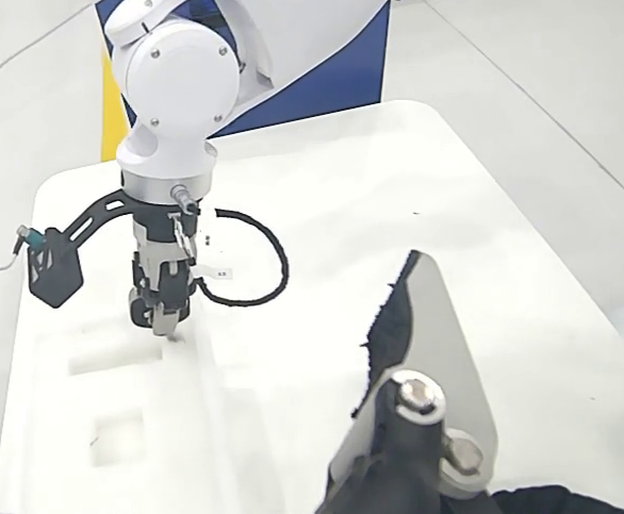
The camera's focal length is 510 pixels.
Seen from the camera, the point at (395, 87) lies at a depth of 196.3 cm.
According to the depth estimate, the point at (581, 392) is 52.7 cm from the camera.
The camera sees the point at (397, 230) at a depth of 65.2 cm.
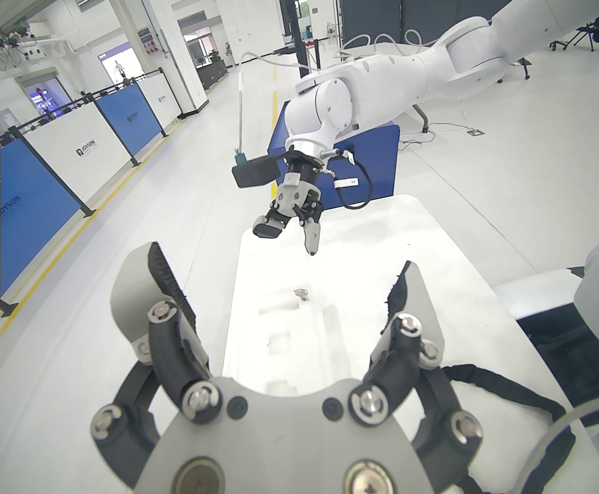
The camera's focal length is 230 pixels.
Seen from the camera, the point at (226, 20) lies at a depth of 533.8 cm.
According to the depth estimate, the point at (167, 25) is 424.3 cm from the camera.
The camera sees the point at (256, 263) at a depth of 68.0 cm.
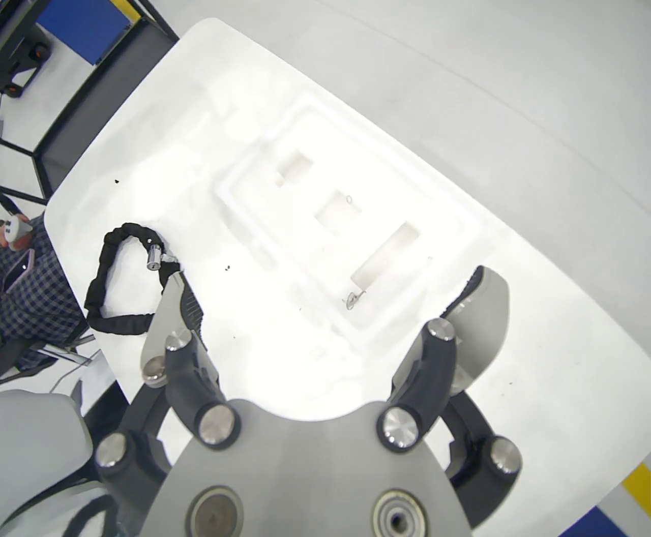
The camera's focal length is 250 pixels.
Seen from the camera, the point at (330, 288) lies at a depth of 30.1 cm.
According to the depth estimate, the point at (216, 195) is 40.3 cm from the camera.
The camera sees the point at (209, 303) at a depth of 38.1 cm.
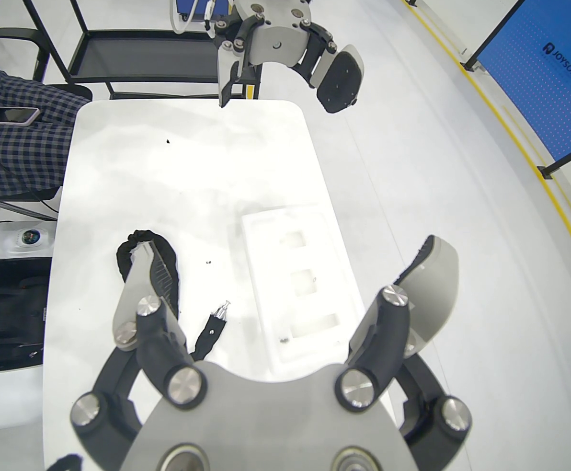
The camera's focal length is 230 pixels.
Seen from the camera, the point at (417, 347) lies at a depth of 7.6 cm.
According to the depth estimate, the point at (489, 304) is 127.5 cm from the camera.
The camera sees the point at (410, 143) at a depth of 158.7 cm.
